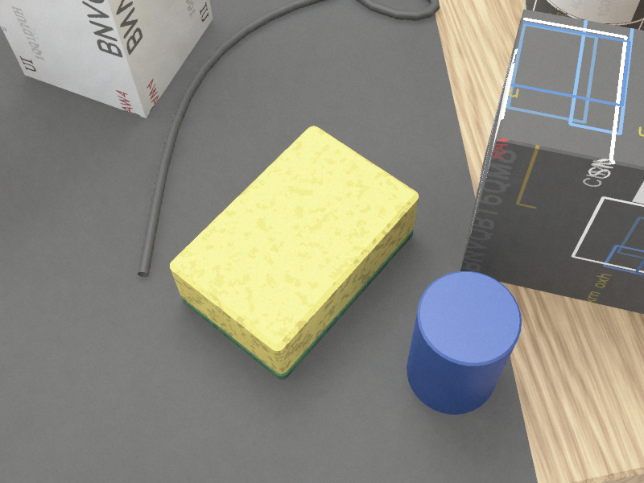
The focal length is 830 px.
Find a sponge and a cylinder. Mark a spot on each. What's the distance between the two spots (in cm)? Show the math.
Sponge: at (295, 249), depth ≈ 33.8 cm
Cylinder: at (461, 341), depth ≈ 29.4 cm
Gap in the image plane ≈ 6.8 cm
Depth gap = 33.8 − 29.4 = 4.4 cm
Total distance = √(gap in the image plane² + depth gap²) = √(6.8² + 4.4²) = 8.1 cm
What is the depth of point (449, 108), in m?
0.416
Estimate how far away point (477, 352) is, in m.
0.292
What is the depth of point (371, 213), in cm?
34.6
